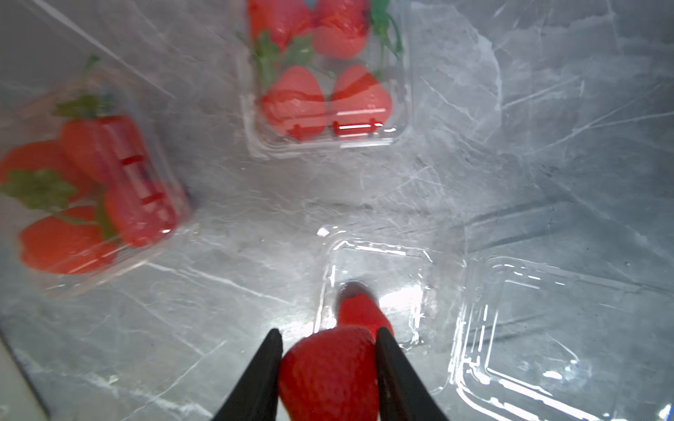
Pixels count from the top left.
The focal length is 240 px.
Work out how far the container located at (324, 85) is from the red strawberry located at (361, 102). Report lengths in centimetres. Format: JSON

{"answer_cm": 2.4}

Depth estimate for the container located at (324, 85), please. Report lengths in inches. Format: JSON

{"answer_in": 5.5}

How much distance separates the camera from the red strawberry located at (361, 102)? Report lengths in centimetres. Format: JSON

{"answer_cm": 14.2}

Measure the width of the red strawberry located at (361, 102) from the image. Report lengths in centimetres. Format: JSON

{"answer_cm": 3.9}

